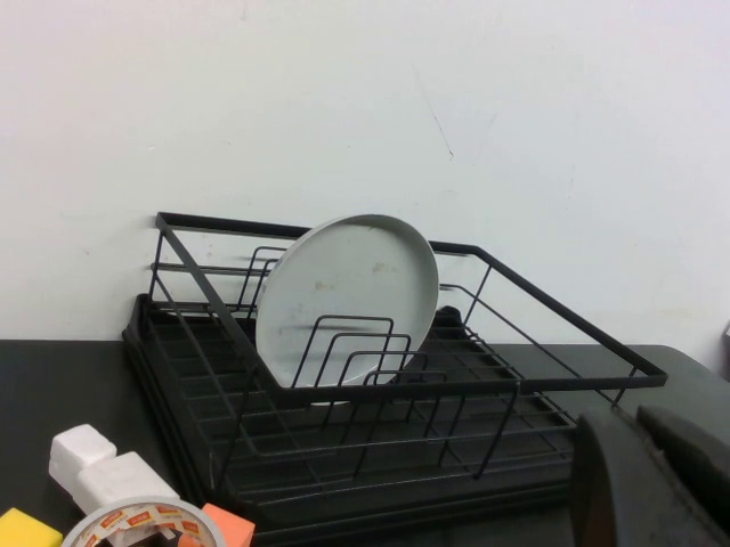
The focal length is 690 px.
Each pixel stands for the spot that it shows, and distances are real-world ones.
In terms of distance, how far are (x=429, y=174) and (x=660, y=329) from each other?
543 mm

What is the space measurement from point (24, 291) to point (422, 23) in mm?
454

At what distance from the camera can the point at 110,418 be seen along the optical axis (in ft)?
1.856

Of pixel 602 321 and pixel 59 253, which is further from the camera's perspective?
pixel 602 321

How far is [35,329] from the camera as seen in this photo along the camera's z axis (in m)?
0.650

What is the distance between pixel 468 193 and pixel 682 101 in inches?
12.74

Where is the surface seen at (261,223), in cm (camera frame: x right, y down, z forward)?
(-10.1, -6.0, 70.4)

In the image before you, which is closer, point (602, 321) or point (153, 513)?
point (153, 513)

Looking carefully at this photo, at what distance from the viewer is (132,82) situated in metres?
0.592

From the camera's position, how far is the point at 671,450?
9.4cm

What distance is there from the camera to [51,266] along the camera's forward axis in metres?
0.631

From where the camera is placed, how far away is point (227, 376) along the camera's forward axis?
655mm

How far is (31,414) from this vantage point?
21.41 inches

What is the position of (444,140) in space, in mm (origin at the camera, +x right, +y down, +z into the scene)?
(92, -156, 758)

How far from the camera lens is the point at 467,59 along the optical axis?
72.4cm

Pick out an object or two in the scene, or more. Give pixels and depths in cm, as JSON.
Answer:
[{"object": "rack", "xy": [513, 383], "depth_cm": 53.3}]

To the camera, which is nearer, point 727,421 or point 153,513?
point 153,513

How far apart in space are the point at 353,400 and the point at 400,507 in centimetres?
12.8
